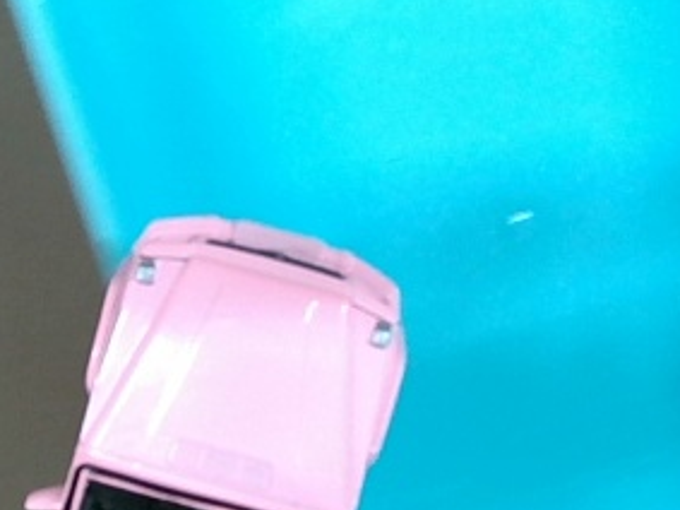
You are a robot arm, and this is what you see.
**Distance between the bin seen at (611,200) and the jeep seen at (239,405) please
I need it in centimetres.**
Approximately 22.2cm

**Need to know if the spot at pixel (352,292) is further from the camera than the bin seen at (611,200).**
No

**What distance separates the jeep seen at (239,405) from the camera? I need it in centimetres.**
Approximately 14.4cm

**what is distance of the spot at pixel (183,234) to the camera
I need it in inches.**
Approximately 6.0in

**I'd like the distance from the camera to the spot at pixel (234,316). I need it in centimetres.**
Approximately 14.7cm

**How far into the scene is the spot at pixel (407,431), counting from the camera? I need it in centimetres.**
Approximately 33.4cm

